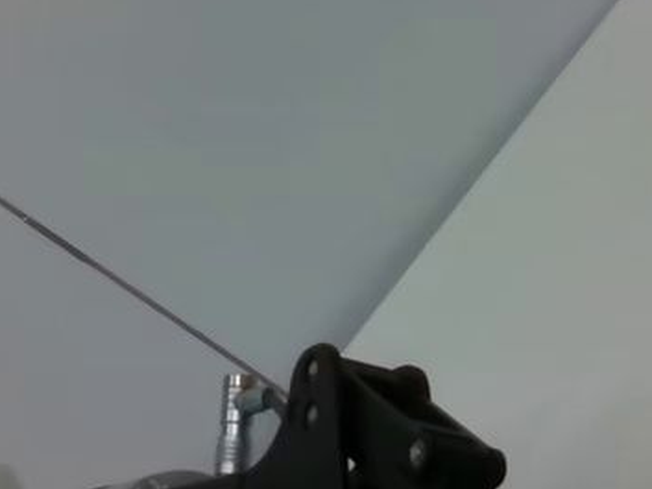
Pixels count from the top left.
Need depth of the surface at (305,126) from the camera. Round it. Maybe 68 cm.
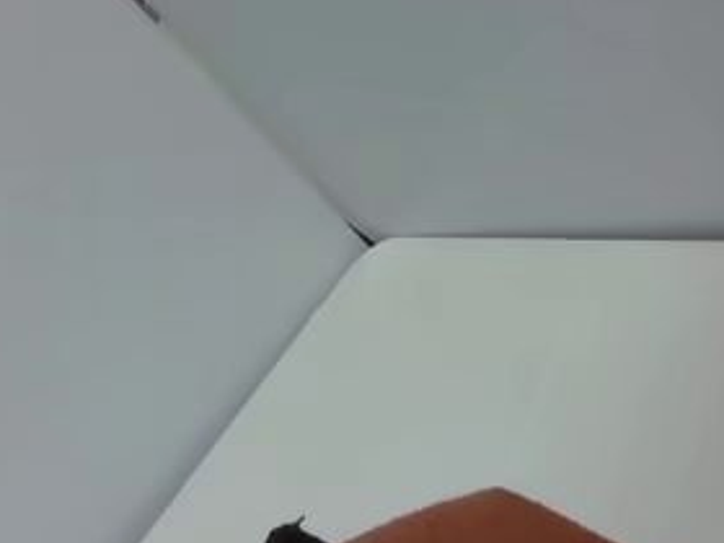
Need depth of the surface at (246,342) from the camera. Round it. Maybe 89 cm.
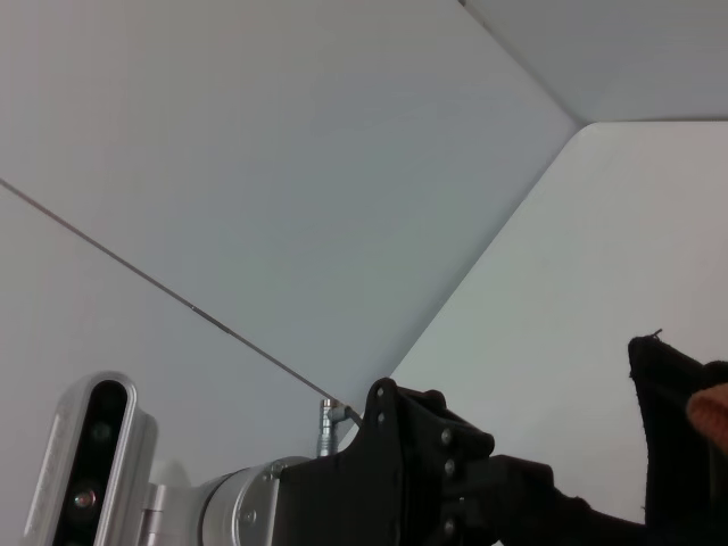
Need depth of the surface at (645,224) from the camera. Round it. Maybe 56 cm.
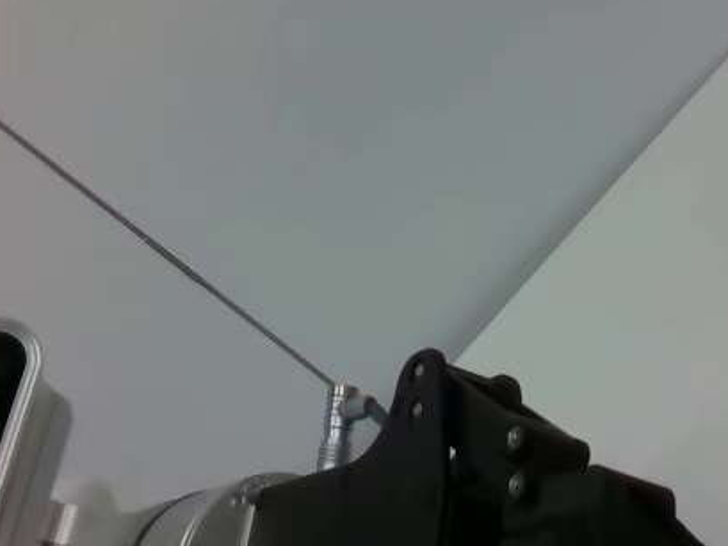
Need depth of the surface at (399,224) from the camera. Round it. Maybe 70 cm.
